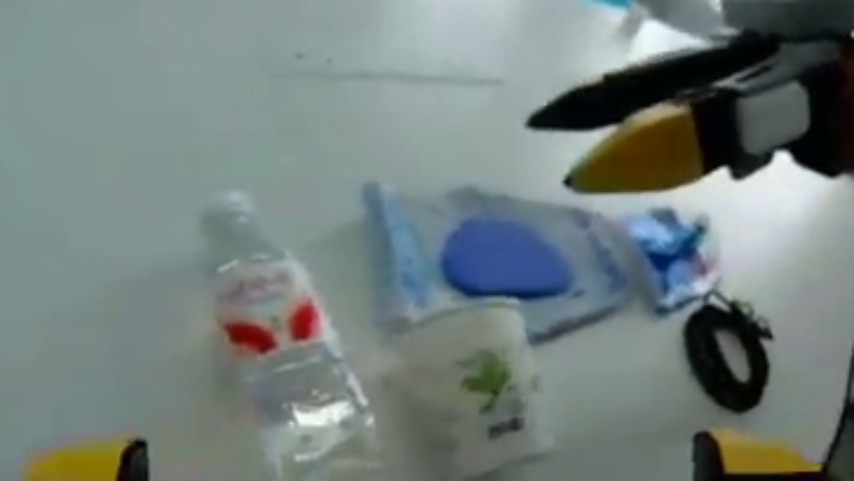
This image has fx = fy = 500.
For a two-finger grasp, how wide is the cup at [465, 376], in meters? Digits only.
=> 0.064
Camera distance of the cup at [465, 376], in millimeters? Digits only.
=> 224
